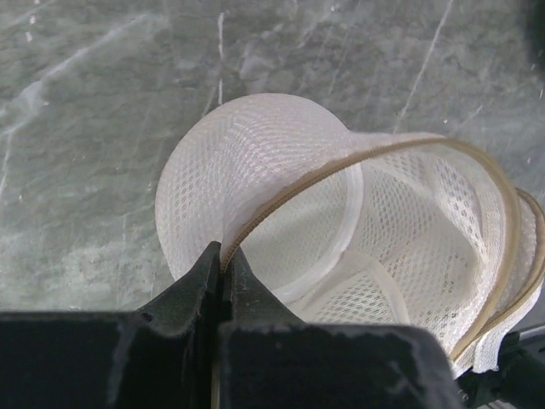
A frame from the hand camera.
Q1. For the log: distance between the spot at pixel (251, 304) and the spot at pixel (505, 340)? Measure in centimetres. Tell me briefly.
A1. 50.1 cm

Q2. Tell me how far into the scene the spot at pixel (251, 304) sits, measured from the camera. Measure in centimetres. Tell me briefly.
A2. About 8.4 cm.

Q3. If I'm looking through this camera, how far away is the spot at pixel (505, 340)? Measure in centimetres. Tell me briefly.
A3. It's roughly 46.8 cm from the lens.

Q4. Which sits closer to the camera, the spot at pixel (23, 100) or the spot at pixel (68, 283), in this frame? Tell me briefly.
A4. The spot at pixel (23, 100) sits closer.

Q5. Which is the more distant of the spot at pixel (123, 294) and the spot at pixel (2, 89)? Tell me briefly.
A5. I think the spot at pixel (123, 294).

